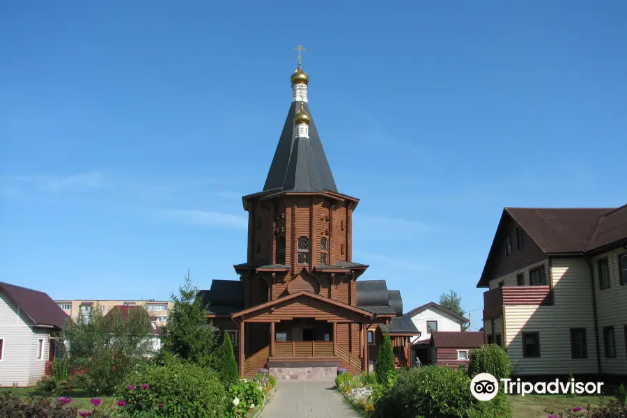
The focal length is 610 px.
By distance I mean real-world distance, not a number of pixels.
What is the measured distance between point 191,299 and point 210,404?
38.7 feet

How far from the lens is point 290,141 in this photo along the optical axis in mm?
40219

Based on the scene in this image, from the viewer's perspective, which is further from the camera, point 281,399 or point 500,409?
point 281,399

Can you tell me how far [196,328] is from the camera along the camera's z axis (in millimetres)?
23125

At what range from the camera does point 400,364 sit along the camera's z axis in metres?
39.7

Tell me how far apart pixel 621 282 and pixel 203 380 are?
17700mm

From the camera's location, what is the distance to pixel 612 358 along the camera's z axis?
2400 centimetres

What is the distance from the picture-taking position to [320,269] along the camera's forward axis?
3491 cm

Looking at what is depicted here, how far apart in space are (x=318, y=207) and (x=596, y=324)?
16535mm

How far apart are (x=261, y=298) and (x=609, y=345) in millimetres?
19659

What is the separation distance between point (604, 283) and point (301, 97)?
24.3m

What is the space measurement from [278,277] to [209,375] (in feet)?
73.5

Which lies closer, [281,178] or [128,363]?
[128,363]

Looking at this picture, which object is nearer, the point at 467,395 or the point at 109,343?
the point at 467,395

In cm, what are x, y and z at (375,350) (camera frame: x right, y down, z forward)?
(379, 862, 3709)

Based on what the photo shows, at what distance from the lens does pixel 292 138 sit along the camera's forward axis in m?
40.2

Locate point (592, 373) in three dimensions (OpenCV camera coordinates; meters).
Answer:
(11.24, 6.61, 24.58)

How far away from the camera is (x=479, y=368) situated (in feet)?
68.4

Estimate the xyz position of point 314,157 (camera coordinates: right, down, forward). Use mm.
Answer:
(68, -3308, 39406)

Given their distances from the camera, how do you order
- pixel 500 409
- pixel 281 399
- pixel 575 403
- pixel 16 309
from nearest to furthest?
pixel 500 409 → pixel 575 403 → pixel 281 399 → pixel 16 309

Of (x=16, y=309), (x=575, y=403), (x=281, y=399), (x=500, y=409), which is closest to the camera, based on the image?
(x=500, y=409)

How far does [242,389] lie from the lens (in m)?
16.5

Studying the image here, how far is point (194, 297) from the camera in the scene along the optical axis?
2364cm
